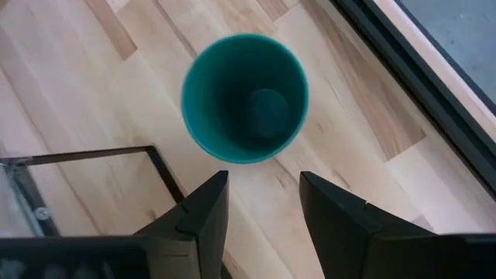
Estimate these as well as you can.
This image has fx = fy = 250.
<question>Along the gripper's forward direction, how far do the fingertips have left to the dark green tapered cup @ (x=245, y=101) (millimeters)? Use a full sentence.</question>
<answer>Depth-wise, along the approach, the dark green tapered cup @ (x=245, y=101) lies in front of the fingers by 154 mm.</answer>
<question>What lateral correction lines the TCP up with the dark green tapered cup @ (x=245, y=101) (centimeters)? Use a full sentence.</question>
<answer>For the fingers to line up with the dark green tapered cup @ (x=245, y=101), the hand should shift 1.2 cm left.</answer>
